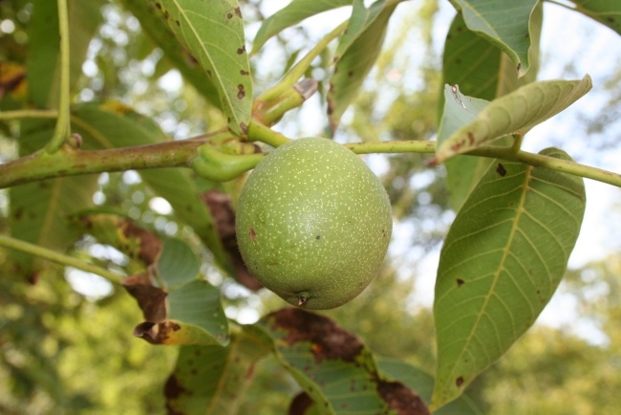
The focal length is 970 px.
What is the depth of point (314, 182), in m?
0.28
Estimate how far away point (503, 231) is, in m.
0.32
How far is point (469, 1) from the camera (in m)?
0.31
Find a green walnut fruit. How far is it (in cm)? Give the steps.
Position in the image: (312, 224)
Endpoints: (301, 140), (326, 308)
Size in the image = sqrt((326 - 301)^2 + (308 - 140)^2) = 170 px
Real size ≈ 4.9 cm
Distance = focal length * real size / size in the image = 970 * 4.9 / 170 = 28.0 cm
